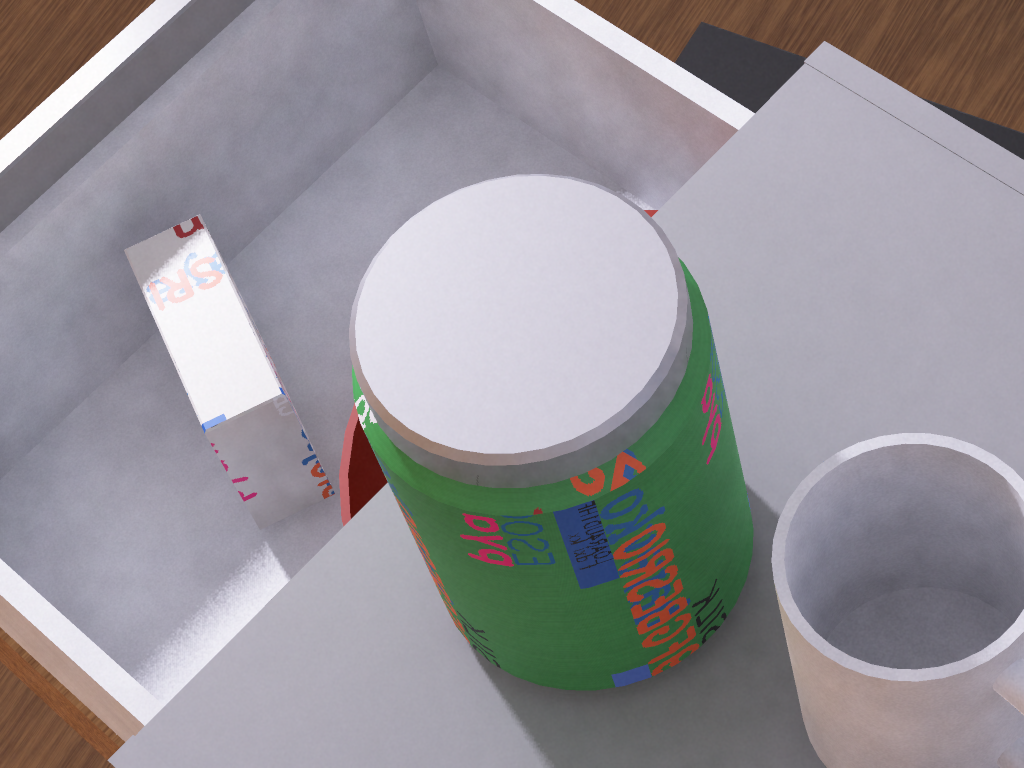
Quick sanity check: the point at column 930, row 63 more than 5000 millimeters out from the camera?
No
Which is nearest the camera out of the jar at pixel column 555, row 428 and the point at column 730, row 87?
The jar at pixel column 555, row 428 is nearer the lens.
Which would the camera see as farther away: the point at column 624, row 141 or the point at column 620, row 10?
The point at column 620, row 10 is farther.
Tell me how far it is between the jar at pixel column 555, row 428 and the point at column 950, row 248. (in mm)
Just about 200 millimeters.
Need depth of the point at column 283, row 567 from the camera. (in mm)
It's roughly 868 millimeters from the lens.
what depth is the box at pixel column 228, row 372 at
(in mm)
It's roughly 829 millimeters from the lens.
In this picture, how far from the camera is the point at column 950, row 248 (mm)?
I'd estimate 738 millimeters.
